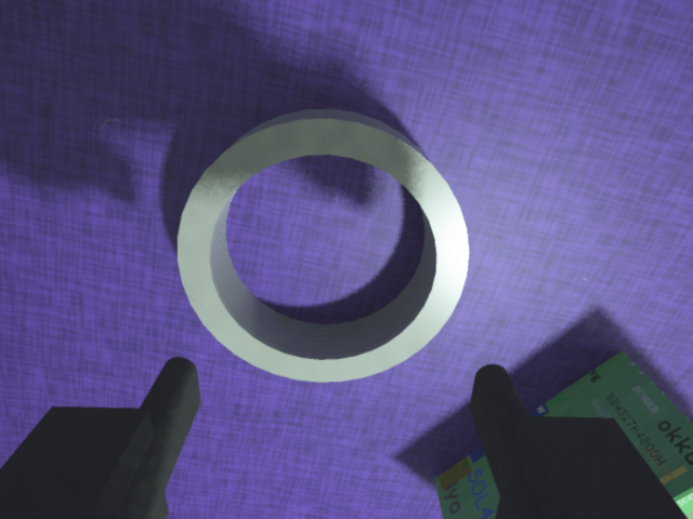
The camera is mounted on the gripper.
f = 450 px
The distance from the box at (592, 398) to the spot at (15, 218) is 24.0 cm.
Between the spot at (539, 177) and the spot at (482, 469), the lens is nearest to the spot at (539, 177).
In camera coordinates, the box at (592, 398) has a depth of 19.3 cm.
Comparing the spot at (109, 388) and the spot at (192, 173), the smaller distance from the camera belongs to the spot at (192, 173).
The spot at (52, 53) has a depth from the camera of 14.5 cm.
